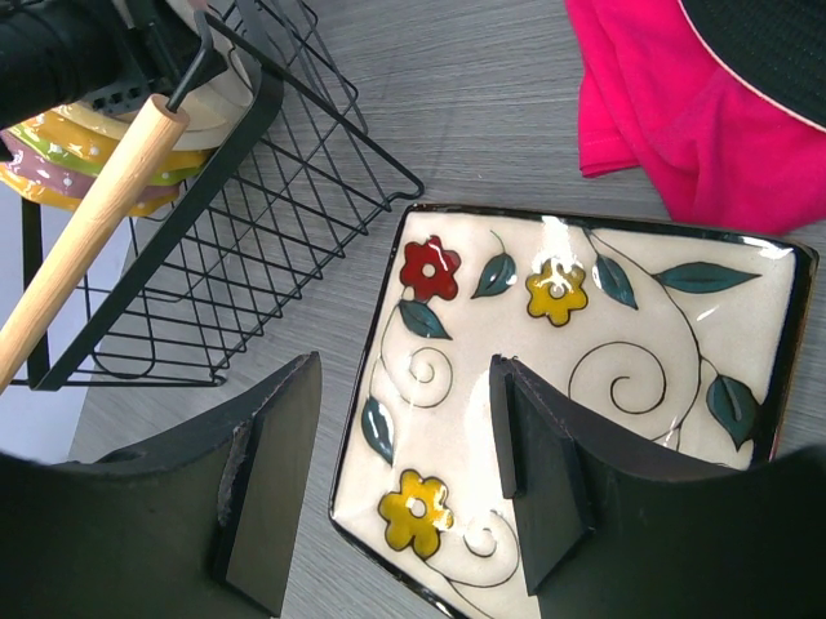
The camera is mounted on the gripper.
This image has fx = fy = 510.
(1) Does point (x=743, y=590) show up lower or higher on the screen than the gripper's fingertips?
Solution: lower
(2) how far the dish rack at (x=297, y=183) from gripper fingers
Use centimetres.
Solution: 36.0 cm
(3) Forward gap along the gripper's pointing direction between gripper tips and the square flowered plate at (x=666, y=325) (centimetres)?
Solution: 5.5 cm
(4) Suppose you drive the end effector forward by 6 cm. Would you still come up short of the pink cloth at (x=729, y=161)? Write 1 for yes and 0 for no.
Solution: 1
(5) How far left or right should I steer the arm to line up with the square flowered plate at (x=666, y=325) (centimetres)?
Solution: 11.4 cm right
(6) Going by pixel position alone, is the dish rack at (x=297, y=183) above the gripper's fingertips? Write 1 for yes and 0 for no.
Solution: 1
